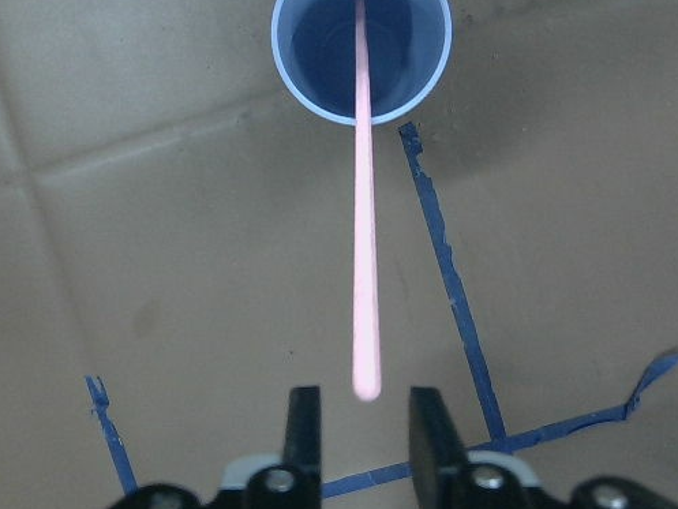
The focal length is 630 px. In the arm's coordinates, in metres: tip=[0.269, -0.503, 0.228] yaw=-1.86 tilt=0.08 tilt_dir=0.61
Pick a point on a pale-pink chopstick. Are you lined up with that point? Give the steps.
Pale-pink chopstick: at (364, 325)
Where the gripper would land: (363, 278)
Offset right in the image ~ 0.000 m
Offset up in the image ~ 0.028 m, ignoring height (the point only appears below the landing spot because of the viewpoint)
Image right, in the arm's axes = (cos(yaw), sin(yaw)) = (cos(-1.86), sin(-1.86)) = (-0.285, -0.958)
Image up, in the arm's axes = (-sin(yaw), cos(yaw)) = (0.958, -0.285)
Move = offset right * image right + offset up * image up = 0.000 * (-0.285, -0.958) + 0.028 * (0.958, -0.285) = (0.027, -0.008) m
Target = tip + move = (0.269, -0.503) + (0.027, -0.008) = (0.296, -0.511) m
Length of the move = sqrt(0.027**2 + (-0.008)**2) = 0.028 m
Lined up (within 0.02 m)? 0.028 >= 0.02, so no
